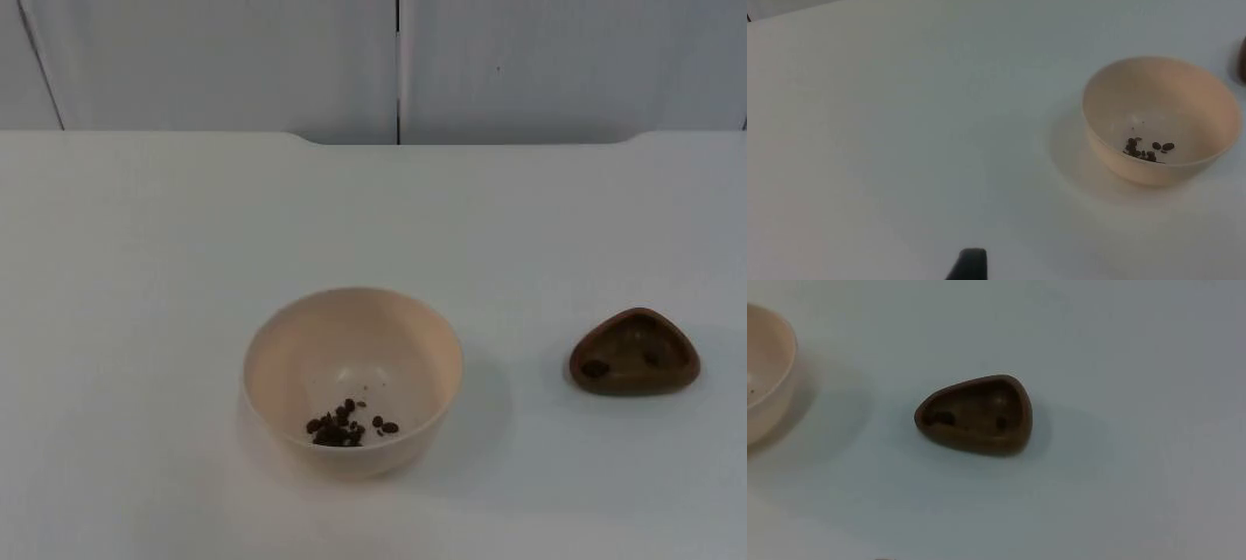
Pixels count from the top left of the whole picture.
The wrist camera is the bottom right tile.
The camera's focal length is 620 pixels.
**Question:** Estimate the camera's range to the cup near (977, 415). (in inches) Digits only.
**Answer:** 20.3

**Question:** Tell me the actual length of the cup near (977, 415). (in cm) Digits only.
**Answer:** 9.5

